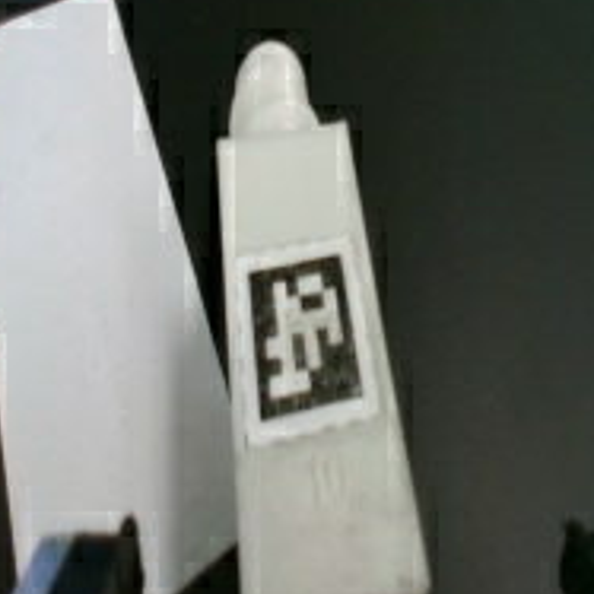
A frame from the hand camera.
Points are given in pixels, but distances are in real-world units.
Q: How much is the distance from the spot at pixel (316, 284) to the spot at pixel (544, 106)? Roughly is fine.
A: 11cm
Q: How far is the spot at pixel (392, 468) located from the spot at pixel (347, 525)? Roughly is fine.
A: Best guess: 1cm.
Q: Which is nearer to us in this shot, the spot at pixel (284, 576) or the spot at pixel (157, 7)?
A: It looks like the spot at pixel (284, 576) is nearer.
